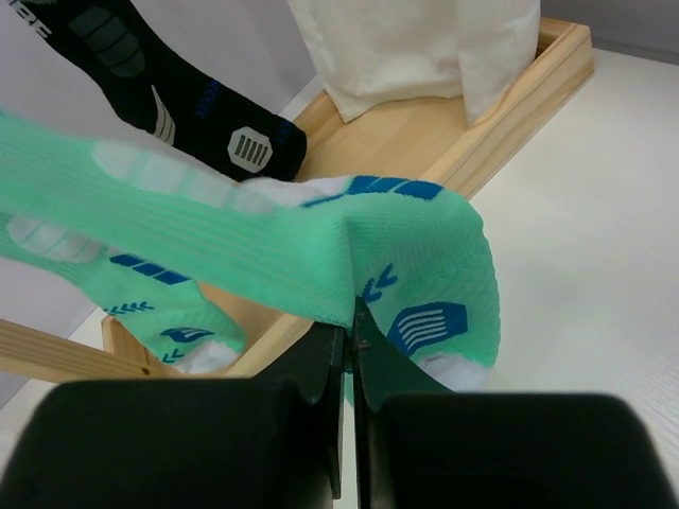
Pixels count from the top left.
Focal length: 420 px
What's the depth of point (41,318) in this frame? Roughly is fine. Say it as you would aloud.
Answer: Six hundred fifty-nine millimetres.
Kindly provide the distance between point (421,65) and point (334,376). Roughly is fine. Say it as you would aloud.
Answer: Four hundred twenty millimetres.
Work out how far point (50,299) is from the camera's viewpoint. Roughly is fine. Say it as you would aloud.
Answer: Six hundred fifty millimetres.
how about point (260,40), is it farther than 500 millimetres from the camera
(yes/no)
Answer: Yes.
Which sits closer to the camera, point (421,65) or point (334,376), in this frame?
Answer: Point (334,376).
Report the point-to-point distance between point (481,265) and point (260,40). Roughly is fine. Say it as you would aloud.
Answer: Five hundred sixty-six millimetres.
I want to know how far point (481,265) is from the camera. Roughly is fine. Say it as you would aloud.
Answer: One hundred seventy millimetres.
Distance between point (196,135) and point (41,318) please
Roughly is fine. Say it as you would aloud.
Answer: Four hundred sixty-two millimetres.
